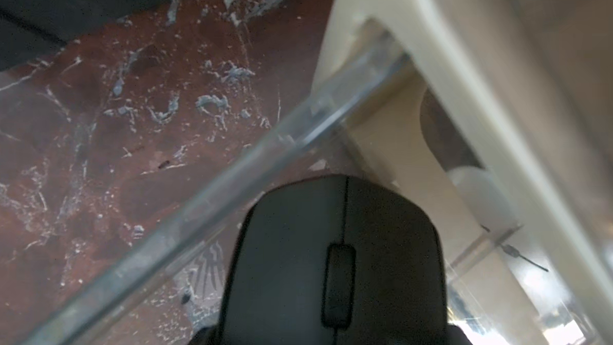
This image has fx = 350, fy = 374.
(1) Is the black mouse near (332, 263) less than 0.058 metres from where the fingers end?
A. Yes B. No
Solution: A.
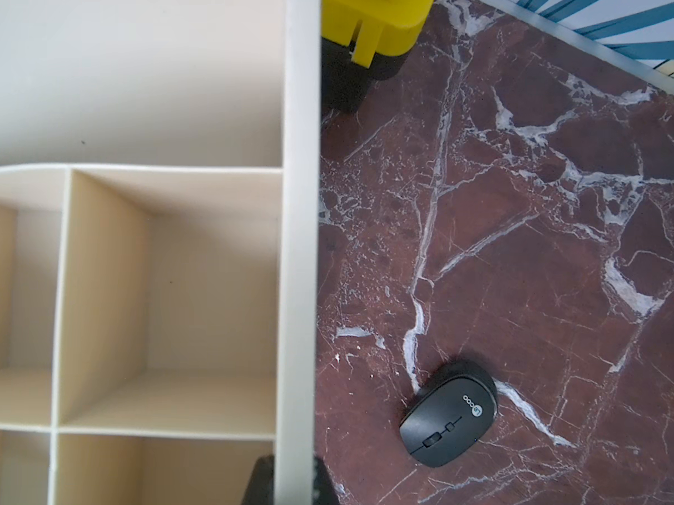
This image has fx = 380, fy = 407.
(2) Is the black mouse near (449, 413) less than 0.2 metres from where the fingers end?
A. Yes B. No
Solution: B.
